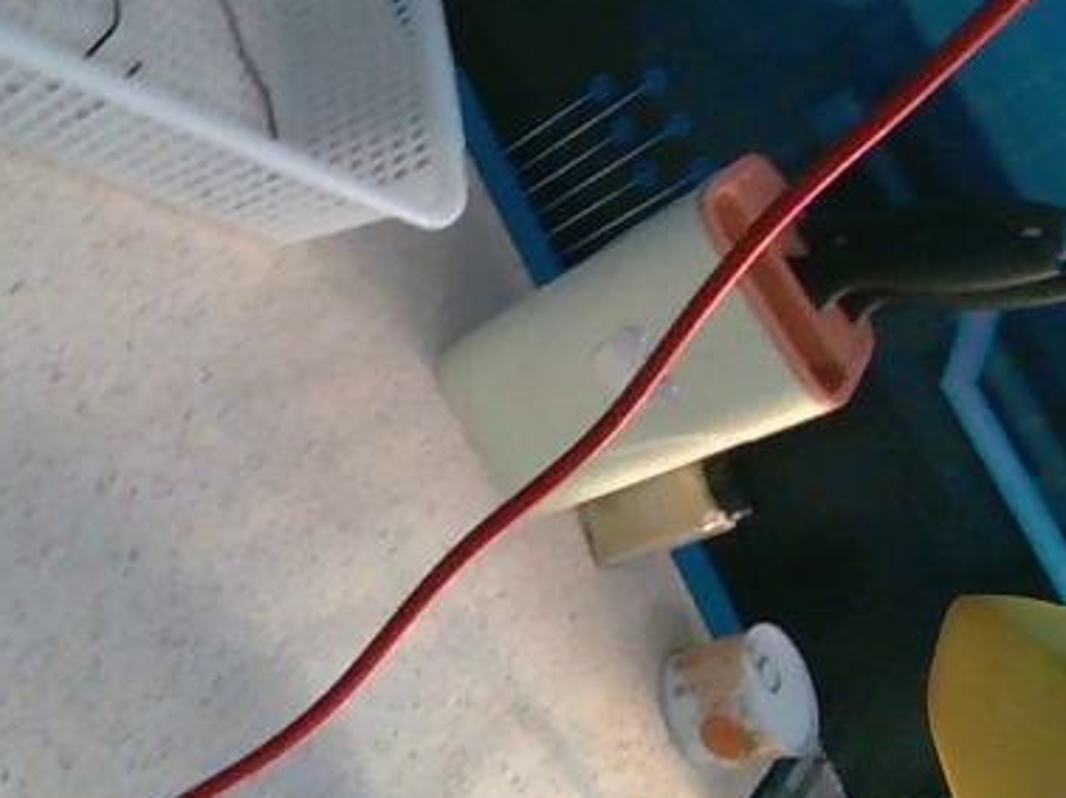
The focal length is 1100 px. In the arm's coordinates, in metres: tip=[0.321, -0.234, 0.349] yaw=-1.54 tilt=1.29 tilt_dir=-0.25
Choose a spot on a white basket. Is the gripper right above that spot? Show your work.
White basket: pixel (142, 114)
Where the gripper would land: below the image
Offset right in the image ≈ 0.064 m
Offset up in the image ≈ 0.312 m
Image right, in the arm's axes = (cos(yaw), sin(yaw)) = (cos(-1.54), sin(-1.54)) = (0.031, -1.000)
Image up, in the arm's axes = (-sin(yaw), cos(yaw)) = (1.000, 0.031)
Move = offset right × image right + offset up × image up = 0.064 × (0.031, -1.000) + 0.312 × (1.000, 0.031) = (0.314, -0.054) m
New position = tip + move = (0.321, -0.234) + (0.314, -0.054) = (0.635, -0.288) m
Distance to move = √(0.314² + (-0.054)²) = 0.319 m
Lined up (within 0.02 m)? 0.319 ≥ 0.02, so no
